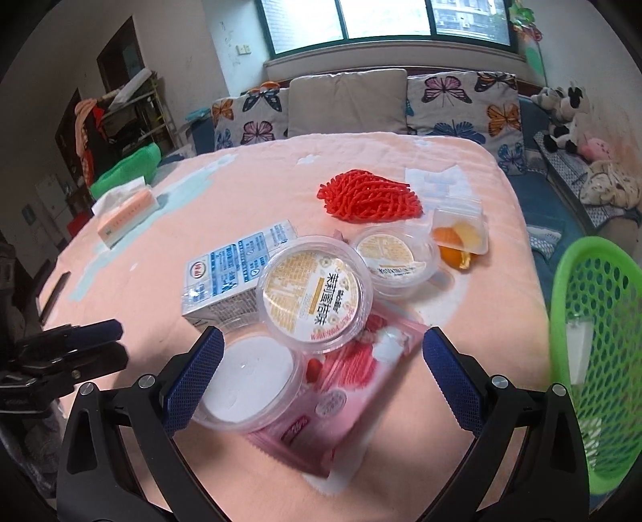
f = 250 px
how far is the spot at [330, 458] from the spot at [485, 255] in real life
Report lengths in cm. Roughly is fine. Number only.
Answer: 21
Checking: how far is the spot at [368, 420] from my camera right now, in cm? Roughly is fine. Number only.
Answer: 13
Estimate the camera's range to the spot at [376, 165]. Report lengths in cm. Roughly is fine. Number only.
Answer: 36
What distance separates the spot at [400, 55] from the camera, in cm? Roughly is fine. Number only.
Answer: 125
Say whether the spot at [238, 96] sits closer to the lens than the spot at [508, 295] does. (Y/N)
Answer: N
